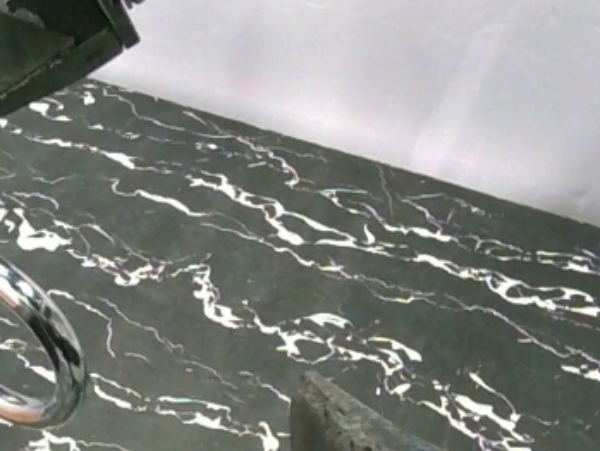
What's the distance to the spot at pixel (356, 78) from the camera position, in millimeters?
700
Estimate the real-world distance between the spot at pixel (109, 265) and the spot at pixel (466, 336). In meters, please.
0.257
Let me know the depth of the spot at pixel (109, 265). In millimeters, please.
527
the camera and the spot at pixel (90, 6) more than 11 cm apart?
Yes
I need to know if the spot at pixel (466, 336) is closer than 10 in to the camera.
No
